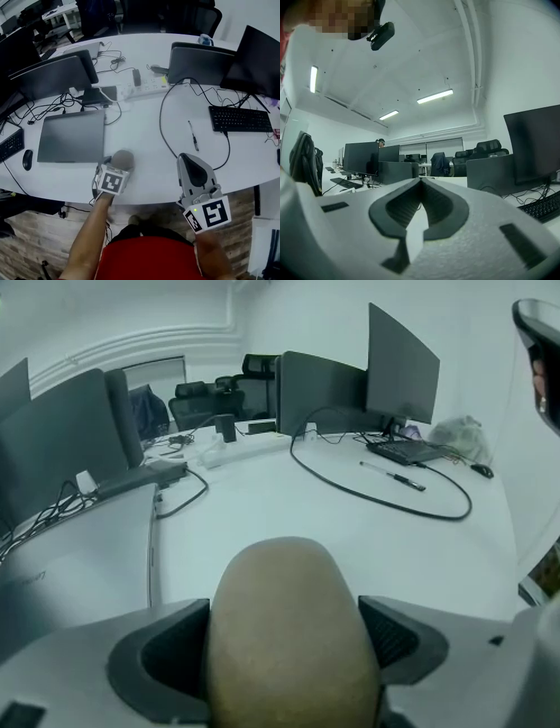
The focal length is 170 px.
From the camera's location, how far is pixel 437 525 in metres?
0.196

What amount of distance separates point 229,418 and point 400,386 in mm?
643

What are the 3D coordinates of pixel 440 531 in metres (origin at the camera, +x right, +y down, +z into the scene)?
(0.230, 0.036, 0.185)

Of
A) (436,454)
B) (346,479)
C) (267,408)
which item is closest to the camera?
(346,479)

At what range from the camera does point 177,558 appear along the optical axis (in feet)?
0.534

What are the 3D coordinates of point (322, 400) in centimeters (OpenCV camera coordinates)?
(13.5, -33.6, 49.5)

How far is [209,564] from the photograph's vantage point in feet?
0.518

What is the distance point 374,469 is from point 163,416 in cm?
158.0

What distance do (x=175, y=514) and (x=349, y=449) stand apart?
47.5 centimetres

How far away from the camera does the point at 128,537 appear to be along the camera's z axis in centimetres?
14.7

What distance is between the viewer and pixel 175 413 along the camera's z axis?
1.514m

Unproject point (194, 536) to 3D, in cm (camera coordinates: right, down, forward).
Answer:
(-10.3, 3.9, 19.1)

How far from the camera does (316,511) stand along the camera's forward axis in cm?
23.2

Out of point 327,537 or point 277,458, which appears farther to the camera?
point 277,458

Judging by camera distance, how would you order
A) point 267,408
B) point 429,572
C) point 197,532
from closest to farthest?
1. point 429,572
2. point 197,532
3. point 267,408

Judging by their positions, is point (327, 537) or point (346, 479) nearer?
point (327, 537)

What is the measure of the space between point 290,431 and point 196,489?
0.354m

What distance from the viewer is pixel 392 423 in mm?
680

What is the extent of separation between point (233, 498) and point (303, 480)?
0.130m

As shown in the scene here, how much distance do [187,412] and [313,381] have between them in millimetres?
1702

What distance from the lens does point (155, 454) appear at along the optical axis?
49.1 cm

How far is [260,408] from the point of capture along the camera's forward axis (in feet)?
3.908

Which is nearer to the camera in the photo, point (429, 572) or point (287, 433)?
point (429, 572)
